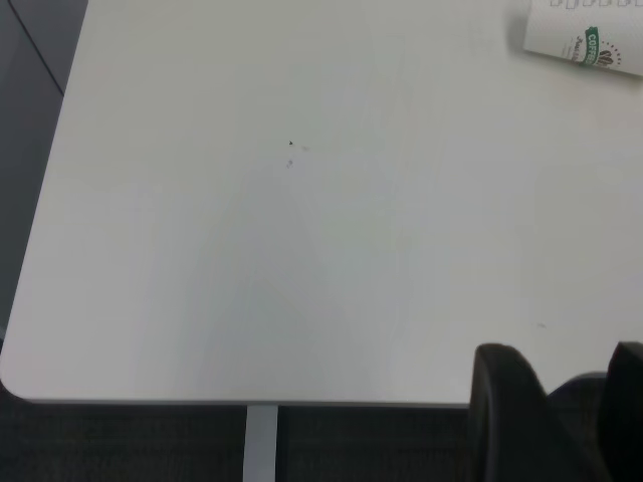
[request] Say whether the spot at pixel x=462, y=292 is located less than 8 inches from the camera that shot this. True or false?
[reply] False.
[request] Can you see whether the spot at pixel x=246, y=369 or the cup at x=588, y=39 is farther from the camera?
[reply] The cup at x=588, y=39.
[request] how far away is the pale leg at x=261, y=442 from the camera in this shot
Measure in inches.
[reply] 53.5 inches.
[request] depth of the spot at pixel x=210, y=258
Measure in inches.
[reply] 20.5 inches.
